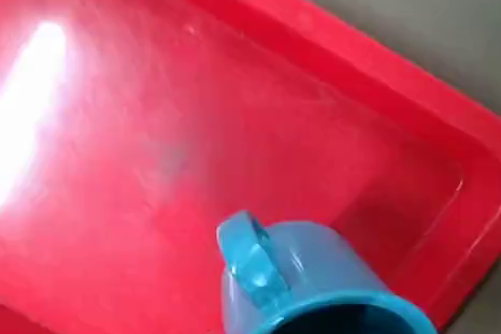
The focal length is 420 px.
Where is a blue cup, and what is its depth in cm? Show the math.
Pixel: (306, 308)
Opposite edges: (224, 326), (429, 321)
Apparent size = sqrt((429 - 224)^2 + (326 - 321)^2) = 205 px
Real size ≈ 6.7 cm
Distance = focal length * real size / apparent size = 420 * 6.7 / 205 = 13.7 cm
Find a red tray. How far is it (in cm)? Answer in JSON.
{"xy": [123, 104], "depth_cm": 23.0}
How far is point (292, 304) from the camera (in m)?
0.125
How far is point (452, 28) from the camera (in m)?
0.206
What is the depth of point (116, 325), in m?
0.263
